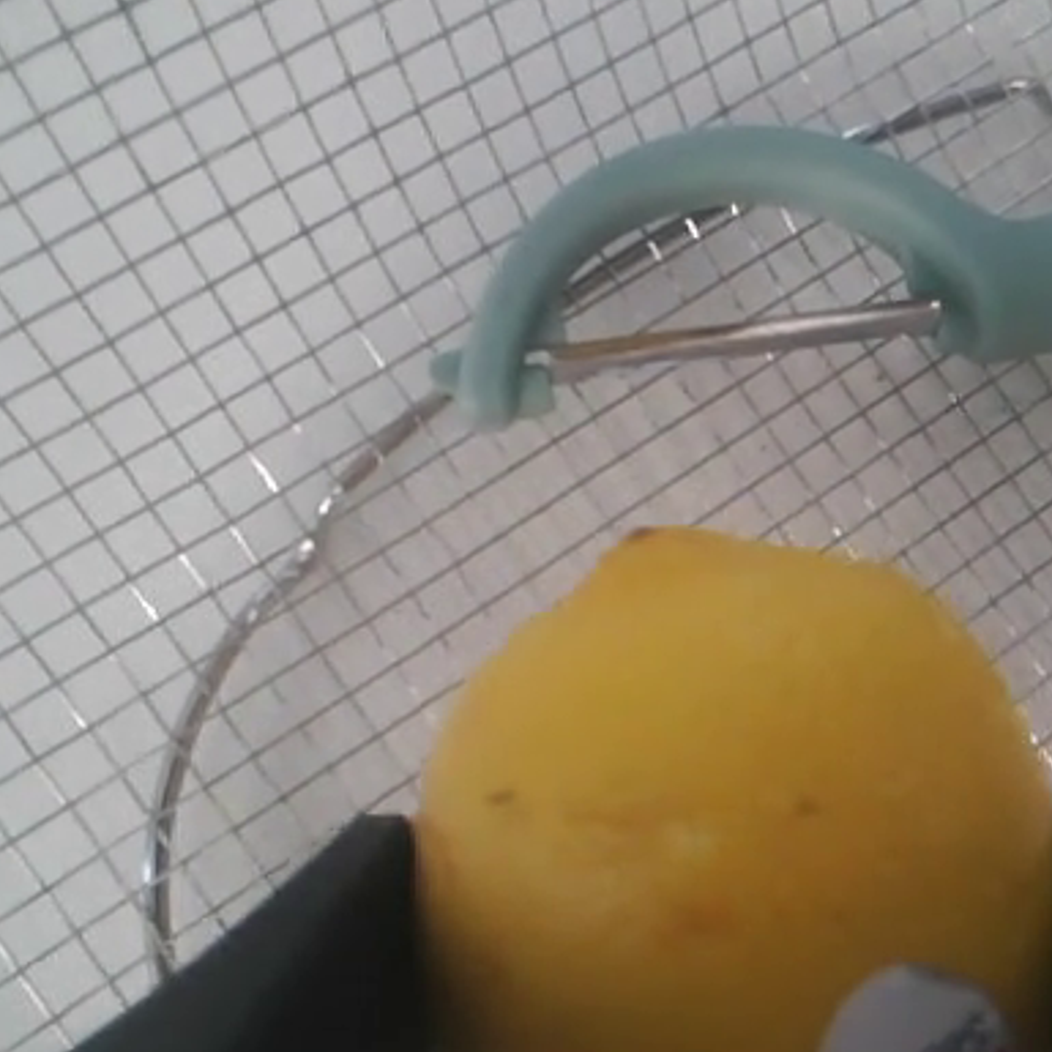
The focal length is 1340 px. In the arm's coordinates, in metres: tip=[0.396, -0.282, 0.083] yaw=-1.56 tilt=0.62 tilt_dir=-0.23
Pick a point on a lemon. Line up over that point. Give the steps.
Lemon: at (741, 883)
Where the gripper would land: (741, 911)
Gap right in the picture: about -0.004 m
Gap up in the picture: about 0.002 m
Picture right, in the arm's axes = (cos(yaw), sin(yaw)) = (cos(-1.56), sin(-1.56)) = (0.011, -1.000)
Picture up, in the arm's axes = (-sin(yaw), cos(yaw)) = (1.000, 0.011)
Move = gap right * picture right + gap up * picture up = -0.004 * (0.011, -1.000) + 0.002 * (1.000, 0.011) = (0.002, 0.004) m
Target = tip + move = (0.396, -0.282) + (0.002, 0.004) = (0.398, -0.278) m
Distance to move = sqrt(0.002^2 + 0.004^2) = 0.004 m
Already lined up (within 0.02 m)? 0.004 < 0.02, so yes
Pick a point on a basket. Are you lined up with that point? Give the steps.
Basket: at (75, 367)
Where the gripper would land: (741, 911)
Gap right in the picture: about -0.067 m
Gap up in the picture: about 0.056 m
Picture right, in the arm's axes = (cos(yaw), sin(yaw)) = (cos(-1.56), sin(-1.56)) = (0.011, -1.000)
Picture up, in the arm's axes = (-sin(yaw), cos(yaw)) = (1.000, 0.011)
Move = gap right * picture right + gap up * picture up = -0.067 * (0.011, -1.000) + 0.056 * (1.000, 0.011) = (0.055, 0.068) m
Target = tip + move = (0.396, -0.282) + (0.055, 0.068) = (0.451, -0.214) m
Distance to move = sqrt(0.055^2 + 0.068^2) = 0.087 m
Lined up (within 0.02 m)? 0.087 >= 0.02, so no
